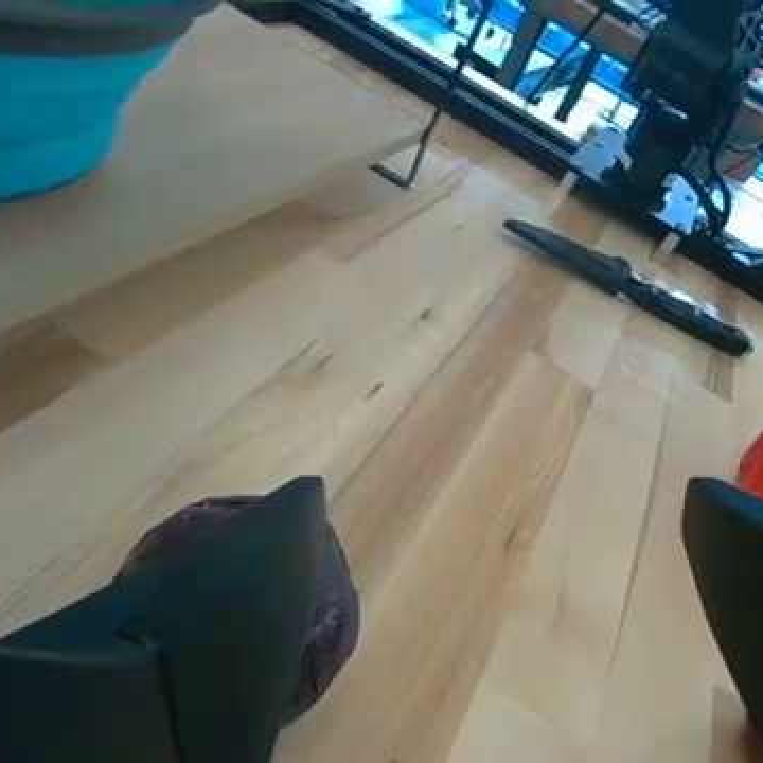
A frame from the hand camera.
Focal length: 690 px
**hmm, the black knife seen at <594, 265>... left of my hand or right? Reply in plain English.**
The lateral correction needed for the black knife seen at <594, 265> is to the right.

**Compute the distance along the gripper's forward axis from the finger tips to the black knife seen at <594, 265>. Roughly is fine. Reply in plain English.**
Along the gripper's pointing direction, the black knife seen at <594, 265> lies ahead of the fingertips by 40 cm.

